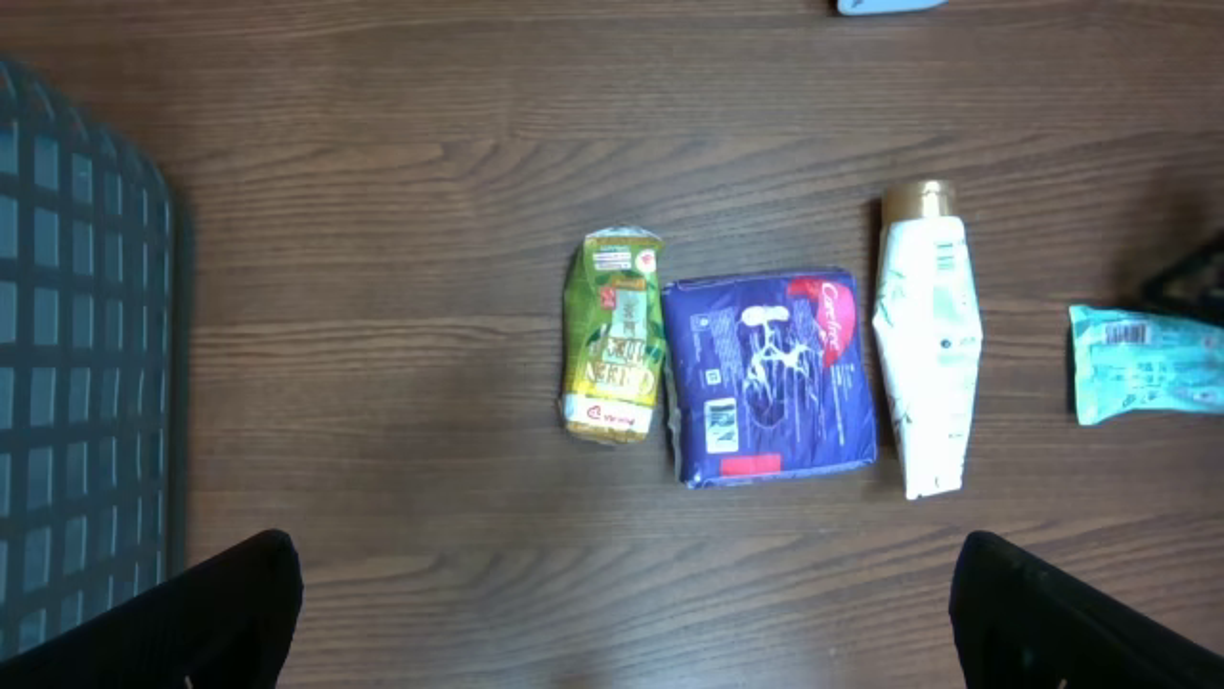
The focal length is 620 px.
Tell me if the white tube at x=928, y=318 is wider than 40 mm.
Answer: Yes.
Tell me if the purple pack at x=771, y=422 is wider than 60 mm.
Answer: Yes.
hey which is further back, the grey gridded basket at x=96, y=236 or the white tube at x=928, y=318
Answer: The white tube is the farther one.
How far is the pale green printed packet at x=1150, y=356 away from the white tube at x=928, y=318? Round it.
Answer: Roughly 18 cm in a straight line.
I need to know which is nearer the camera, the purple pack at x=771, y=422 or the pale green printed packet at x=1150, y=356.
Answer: The purple pack is closest.
